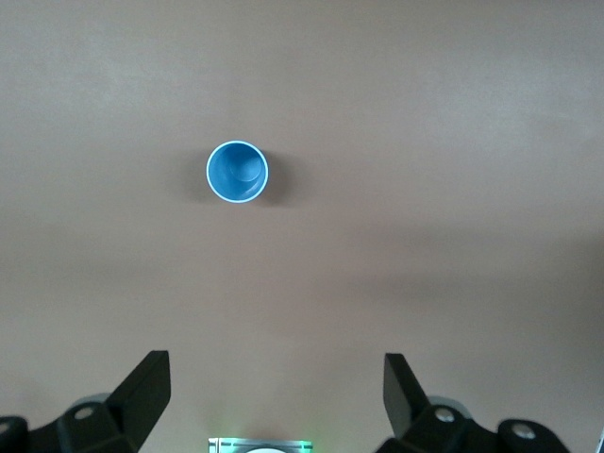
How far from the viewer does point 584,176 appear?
59.2 cm

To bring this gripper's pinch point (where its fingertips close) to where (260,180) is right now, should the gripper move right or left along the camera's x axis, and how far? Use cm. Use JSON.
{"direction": "left", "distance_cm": 5.2}

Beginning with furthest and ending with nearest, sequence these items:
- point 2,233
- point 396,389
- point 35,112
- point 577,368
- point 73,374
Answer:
1. point 577,368
2. point 73,374
3. point 2,233
4. point 35,112
5. point 396,389

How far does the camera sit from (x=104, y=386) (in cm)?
64.9

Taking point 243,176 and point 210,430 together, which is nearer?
point 243,176

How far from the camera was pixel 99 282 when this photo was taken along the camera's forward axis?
602 mm

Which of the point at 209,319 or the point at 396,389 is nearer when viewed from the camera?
the point at 396,389

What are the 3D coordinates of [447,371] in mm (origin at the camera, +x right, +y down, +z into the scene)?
(265, 265, 671)

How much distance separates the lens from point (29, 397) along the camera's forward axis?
648mm

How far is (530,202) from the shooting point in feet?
1.966

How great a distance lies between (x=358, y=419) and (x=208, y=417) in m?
0.282

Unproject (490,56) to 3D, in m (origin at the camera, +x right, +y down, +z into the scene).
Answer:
(0.278, -0.257, 0.541)

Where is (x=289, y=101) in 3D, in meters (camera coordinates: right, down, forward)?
(-0.023, -0.189, 0.545)

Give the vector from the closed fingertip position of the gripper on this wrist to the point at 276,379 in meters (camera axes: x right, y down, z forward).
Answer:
(-0.039, 0.216, 0.497)

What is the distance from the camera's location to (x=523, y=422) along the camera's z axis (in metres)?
0.098

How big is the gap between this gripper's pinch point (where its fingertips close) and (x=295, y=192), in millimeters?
432

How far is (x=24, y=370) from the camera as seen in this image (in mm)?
634

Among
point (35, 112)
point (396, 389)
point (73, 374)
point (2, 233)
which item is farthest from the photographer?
point (73, 374)

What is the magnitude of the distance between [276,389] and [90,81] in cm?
58.8

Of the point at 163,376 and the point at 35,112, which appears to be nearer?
the point at 163,376

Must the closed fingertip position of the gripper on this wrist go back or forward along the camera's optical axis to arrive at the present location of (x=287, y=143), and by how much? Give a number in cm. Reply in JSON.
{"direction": "forward", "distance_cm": 39.7}

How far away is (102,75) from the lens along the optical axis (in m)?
0.525

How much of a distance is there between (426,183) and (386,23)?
0.805ft

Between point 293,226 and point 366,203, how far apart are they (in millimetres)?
122

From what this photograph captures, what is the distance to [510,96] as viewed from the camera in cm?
55.7

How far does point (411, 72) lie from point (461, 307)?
15.83 inches

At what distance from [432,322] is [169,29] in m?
0.628
